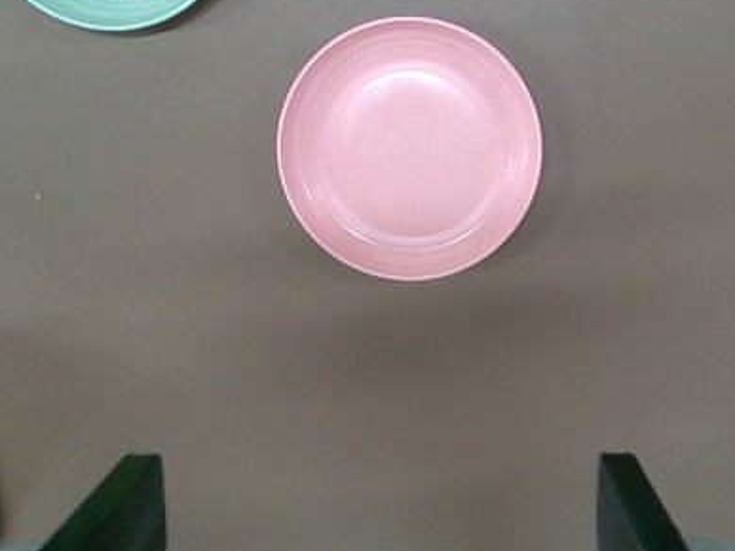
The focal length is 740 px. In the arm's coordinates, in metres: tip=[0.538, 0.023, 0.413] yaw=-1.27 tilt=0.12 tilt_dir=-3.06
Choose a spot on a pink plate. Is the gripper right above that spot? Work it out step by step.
Pink plate: at (409, 147)
Going straight down, the gripper lands at: (429, 164)
Error right in the image ≈ -0.016 m
Error up in the image ≈ 0.013 m
Image right, in the arm's axes = (cos(yaw), sin(yaw)) = (cos(-1.27), sin(-1.27)) = (0.296, -0.955)
Image up, in the arm's axes = (-sin(yaw), cos(yaw)) = (0.955, 0.296)
Move = error right * image right + error up * image up = -0.016 * (0.296, -0.955) + 0.013 * (0.955, 0.296) = (0.008, 0.019) m
Target = tip + move = (0.538, 0.023) + (0.008, 0.019) = (0.546, 0.042) m
Distance to move = sqrt(0.008^2 + 0.019^2) = 0.021 m
Lined up (within 0.02 m)? 0.021 >= 0.02, so no
